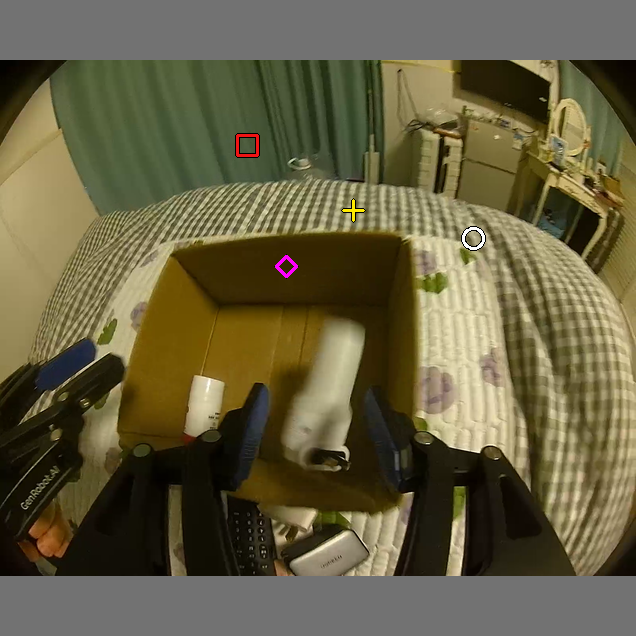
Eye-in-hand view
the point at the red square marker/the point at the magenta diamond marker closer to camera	the point at the magenta diamond marker
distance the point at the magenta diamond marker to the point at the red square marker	170.1 cm
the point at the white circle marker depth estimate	28.4 cm
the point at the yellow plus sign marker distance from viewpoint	34.8 cm
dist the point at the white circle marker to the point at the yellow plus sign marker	18.7 cm
